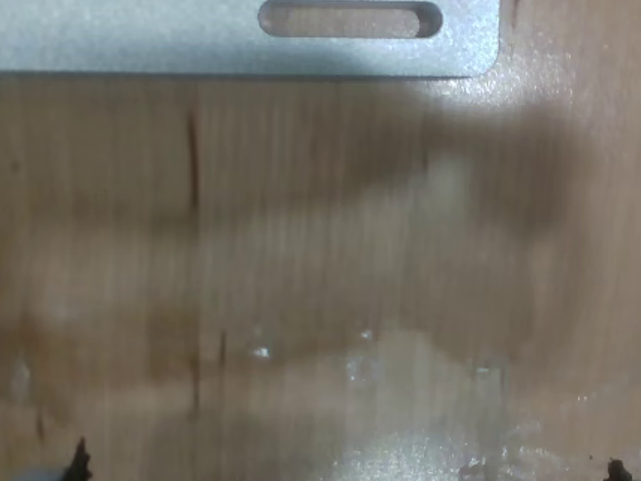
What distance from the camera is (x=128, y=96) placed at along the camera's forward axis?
15.6 cm

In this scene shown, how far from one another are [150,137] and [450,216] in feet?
0.180

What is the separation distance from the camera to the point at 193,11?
0.150 meters

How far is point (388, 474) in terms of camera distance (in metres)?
0.172

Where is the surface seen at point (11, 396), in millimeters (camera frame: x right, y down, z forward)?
(-54, 27, 161)

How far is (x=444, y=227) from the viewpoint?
166 mm

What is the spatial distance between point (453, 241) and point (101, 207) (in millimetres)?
63

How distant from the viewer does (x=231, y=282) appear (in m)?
0.163

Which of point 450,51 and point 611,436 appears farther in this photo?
point 611,436

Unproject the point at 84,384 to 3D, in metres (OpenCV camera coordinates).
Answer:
(-0.042, 0.025, 0.163)

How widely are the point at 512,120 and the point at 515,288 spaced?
1.23 inches

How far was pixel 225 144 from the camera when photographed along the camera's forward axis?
159mm

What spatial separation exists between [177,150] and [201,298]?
0.026 metres

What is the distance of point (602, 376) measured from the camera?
17.4cm

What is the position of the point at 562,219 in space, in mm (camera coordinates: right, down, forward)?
(45, -4, 169)

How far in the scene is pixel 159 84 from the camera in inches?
6.15

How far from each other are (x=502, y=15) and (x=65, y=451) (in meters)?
0.109

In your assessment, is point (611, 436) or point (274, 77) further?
point (611, 436)

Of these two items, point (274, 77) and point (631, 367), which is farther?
point (631, 367)

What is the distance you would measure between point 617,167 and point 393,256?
4.5 cm

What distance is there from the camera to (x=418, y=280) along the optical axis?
0.167 meters
